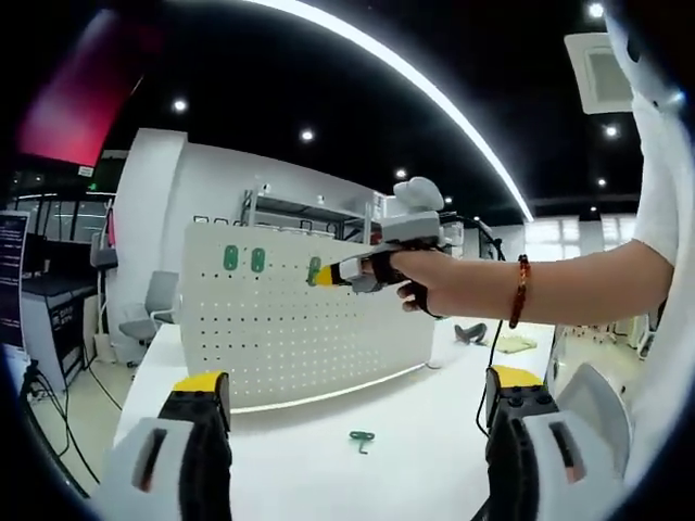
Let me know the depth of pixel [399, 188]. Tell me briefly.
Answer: About 24.4 cm.
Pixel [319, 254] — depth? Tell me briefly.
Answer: Estimated at 47.7 cm.
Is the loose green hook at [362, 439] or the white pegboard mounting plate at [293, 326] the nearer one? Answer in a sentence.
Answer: The nearer one is the loose green hook.
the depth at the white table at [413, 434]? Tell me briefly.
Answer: 34.0 cm from the camera.
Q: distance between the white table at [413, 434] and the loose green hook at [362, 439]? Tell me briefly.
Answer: Around 10.0 cm, point to point.
